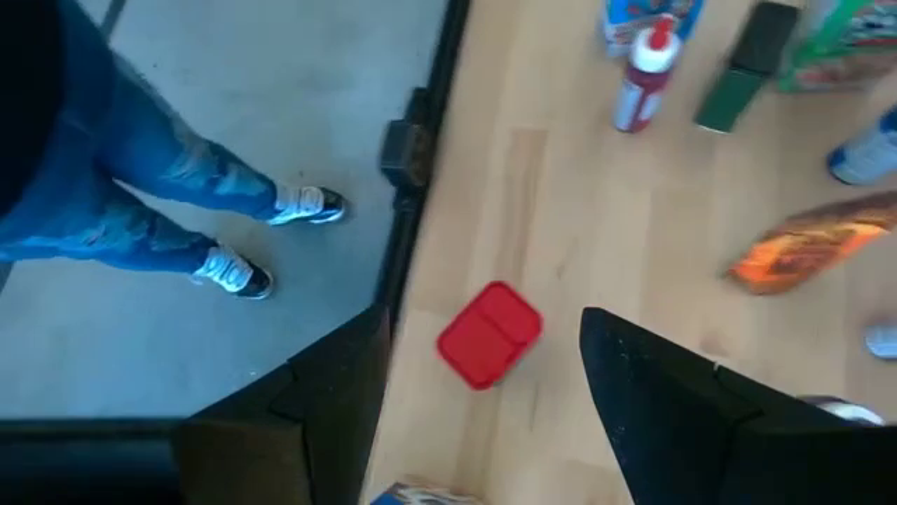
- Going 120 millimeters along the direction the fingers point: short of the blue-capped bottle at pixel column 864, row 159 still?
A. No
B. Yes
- B
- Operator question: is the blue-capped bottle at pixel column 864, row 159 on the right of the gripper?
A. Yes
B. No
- A
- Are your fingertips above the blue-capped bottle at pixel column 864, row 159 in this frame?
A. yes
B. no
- B
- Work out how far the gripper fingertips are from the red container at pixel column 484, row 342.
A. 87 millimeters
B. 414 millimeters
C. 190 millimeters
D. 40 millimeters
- C
